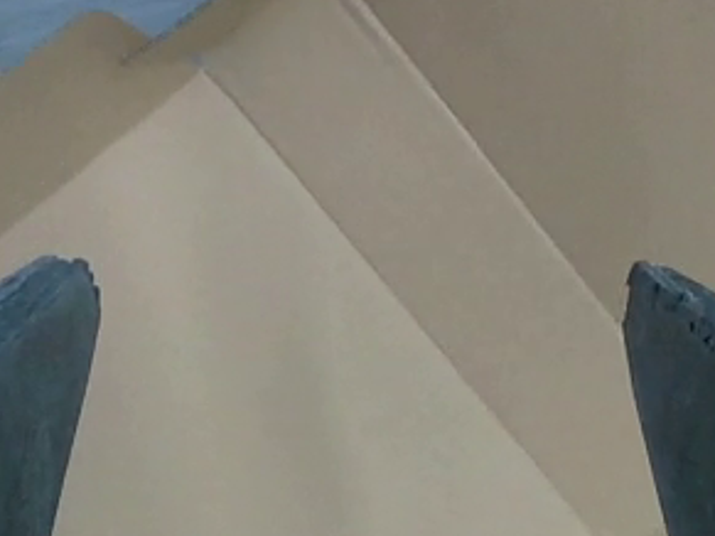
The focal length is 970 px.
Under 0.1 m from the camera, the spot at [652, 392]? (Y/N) N
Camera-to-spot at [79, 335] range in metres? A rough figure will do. roughly 0.15 m
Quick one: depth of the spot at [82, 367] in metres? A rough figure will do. roughly 0.15 m
